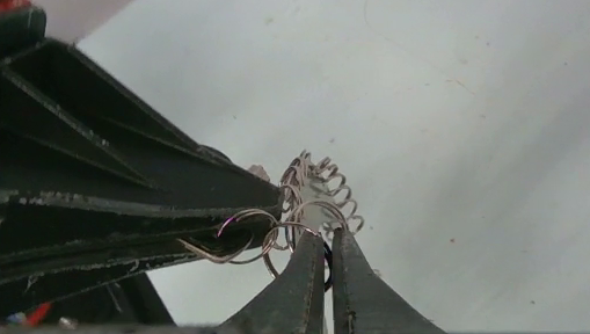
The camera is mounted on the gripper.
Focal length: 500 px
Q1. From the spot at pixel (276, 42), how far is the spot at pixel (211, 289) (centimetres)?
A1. 26cm.

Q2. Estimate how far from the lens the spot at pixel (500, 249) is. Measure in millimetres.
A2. 349mm.

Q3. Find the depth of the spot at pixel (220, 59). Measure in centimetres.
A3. 53cm.

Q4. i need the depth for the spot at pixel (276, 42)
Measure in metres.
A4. 0.52m.

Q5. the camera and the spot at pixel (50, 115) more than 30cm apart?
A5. No.

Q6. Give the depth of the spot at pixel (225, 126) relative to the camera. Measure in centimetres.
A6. 48cm.

